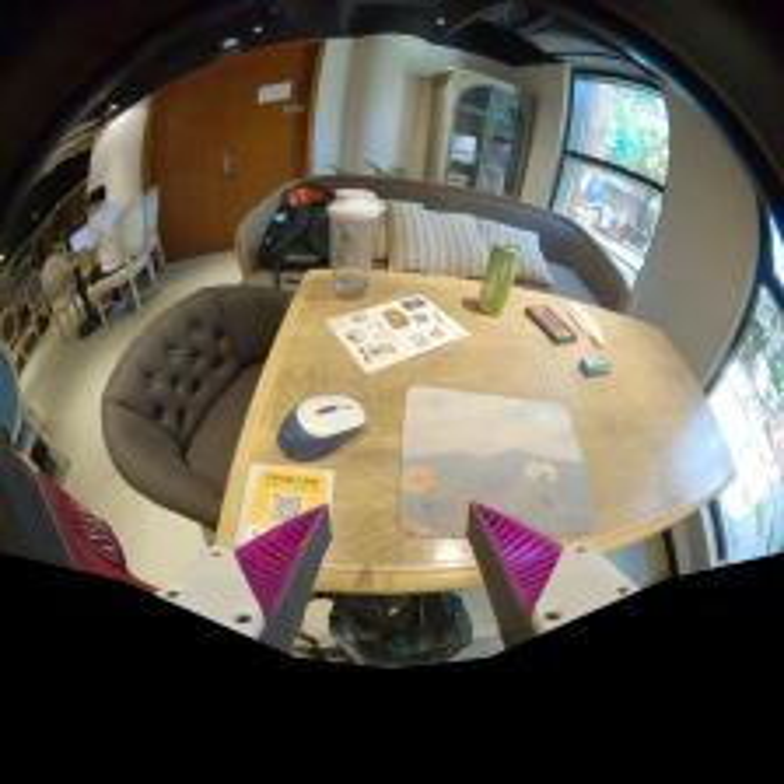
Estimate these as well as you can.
Next: overall length of the white mouse. About 10.6 cm, I think.
I'd like to know the width of the white mouse. 6.2 cm wide.
Tell me the distance between the grey sofa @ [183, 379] and the wooden table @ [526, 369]. ~75.9 cm
depth of the grey sofa Its depth is about 62.8 cm.
Distance from camera: which is greater, the white mouse or the wooden table? My answer is the wooden table.
